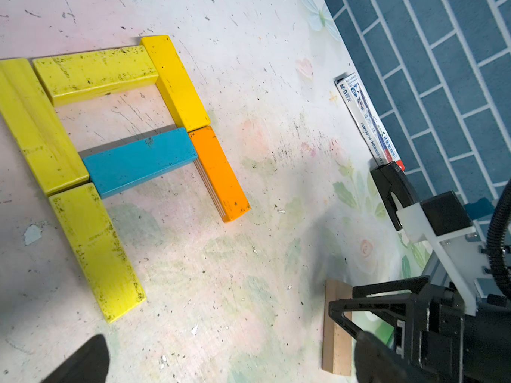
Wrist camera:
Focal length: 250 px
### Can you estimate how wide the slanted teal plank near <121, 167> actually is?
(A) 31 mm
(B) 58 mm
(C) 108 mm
A

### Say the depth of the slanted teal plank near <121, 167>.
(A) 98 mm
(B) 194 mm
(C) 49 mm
B

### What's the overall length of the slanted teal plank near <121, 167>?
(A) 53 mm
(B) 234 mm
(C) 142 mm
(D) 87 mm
D

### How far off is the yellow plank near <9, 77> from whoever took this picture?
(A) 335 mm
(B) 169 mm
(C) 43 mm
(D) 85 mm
B

